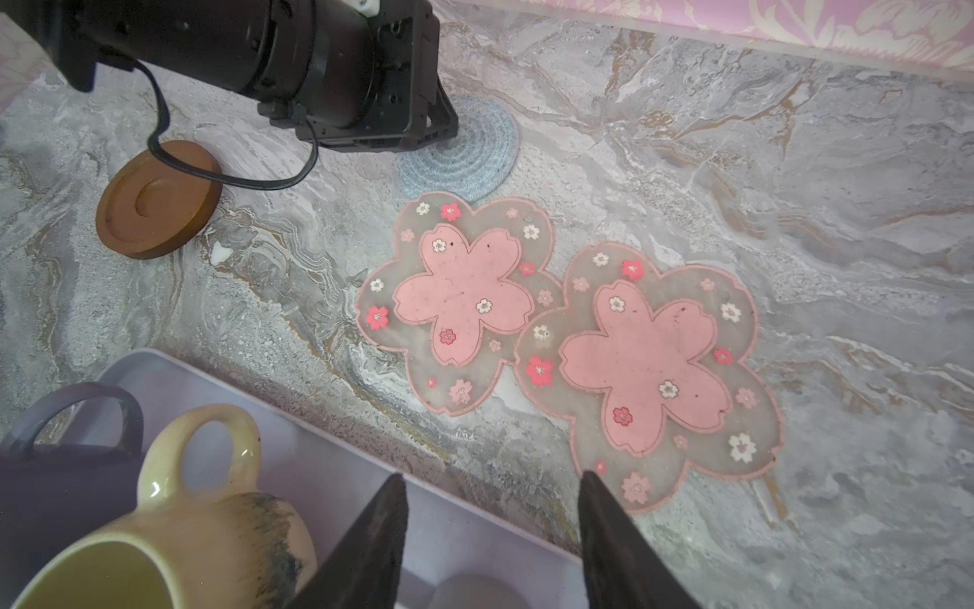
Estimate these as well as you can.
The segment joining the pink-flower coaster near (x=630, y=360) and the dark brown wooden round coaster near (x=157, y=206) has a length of 41.1 centimeters.
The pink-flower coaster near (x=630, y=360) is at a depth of 21.6 centimeters.
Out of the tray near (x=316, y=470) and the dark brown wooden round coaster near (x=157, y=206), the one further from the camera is the dark brown wooden round coaster.
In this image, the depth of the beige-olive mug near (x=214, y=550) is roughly 13.9 centimeters.
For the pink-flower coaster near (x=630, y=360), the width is 14.1 centimeters.
